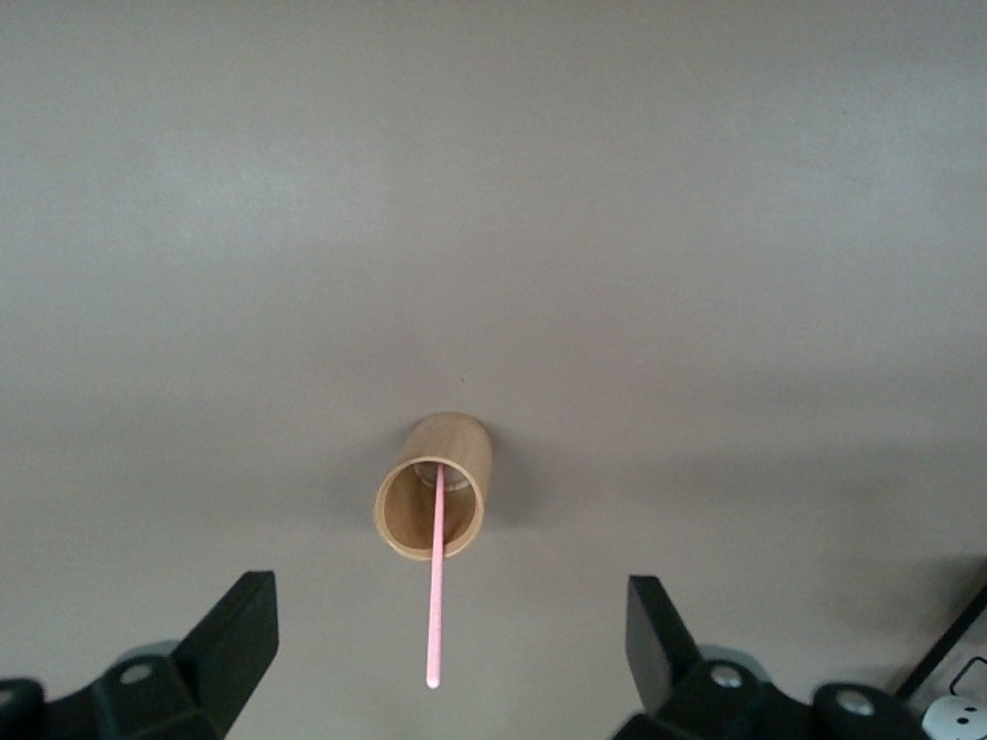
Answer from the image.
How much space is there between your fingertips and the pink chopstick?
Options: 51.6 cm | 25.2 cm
25.2 cm
